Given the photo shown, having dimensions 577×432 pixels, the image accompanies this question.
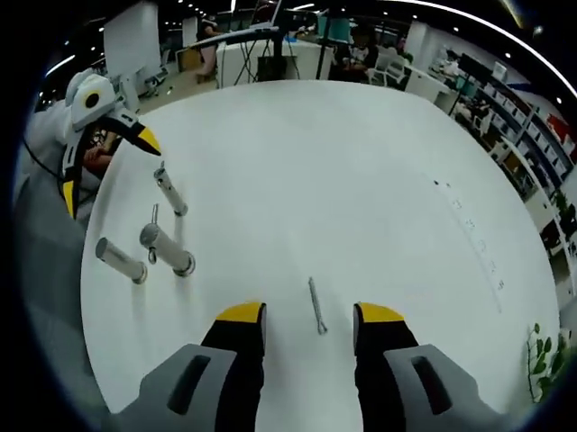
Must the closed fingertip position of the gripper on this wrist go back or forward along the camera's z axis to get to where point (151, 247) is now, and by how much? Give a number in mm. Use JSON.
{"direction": "back", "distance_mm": 21}

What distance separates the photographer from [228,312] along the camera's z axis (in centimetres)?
9.5

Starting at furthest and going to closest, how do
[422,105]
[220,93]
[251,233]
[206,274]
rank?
[422,105] → [220,93] → [251,233] → [206,274]

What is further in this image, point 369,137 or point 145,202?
point 369,137

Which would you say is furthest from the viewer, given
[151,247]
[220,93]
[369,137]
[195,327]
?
[220,93]

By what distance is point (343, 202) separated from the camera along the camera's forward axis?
22.0 centimetres

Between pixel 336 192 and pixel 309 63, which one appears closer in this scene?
pixel 336 192

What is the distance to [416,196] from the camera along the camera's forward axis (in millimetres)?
243

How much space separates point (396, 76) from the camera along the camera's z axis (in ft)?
6.983

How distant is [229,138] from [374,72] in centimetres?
221.1

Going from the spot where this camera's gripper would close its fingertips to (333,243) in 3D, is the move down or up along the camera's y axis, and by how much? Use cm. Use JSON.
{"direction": "up", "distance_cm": 4.0}

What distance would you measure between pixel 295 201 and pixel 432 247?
17.9 centimetres

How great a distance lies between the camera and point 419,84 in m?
2.004

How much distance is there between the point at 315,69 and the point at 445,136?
166.2 cm

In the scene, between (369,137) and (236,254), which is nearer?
(236,254)

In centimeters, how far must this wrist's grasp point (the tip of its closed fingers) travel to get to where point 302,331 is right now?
3.4

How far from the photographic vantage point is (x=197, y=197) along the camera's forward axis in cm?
20.6

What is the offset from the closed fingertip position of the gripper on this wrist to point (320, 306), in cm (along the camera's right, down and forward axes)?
(1.4, 1.2, 3.1)

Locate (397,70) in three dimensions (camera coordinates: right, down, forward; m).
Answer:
(1.536, -2.396, 2.048)

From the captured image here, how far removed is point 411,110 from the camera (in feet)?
1.527

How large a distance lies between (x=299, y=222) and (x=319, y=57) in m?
1.859

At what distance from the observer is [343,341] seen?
5.50 inches

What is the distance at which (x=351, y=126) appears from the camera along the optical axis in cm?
32.6

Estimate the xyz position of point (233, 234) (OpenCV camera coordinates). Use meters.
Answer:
(-0.066, 0.012, 0.186)

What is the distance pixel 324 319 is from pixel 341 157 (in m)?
0.218

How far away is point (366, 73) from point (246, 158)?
86.03 inches

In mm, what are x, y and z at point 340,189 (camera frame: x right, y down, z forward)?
(50, -40, 232)
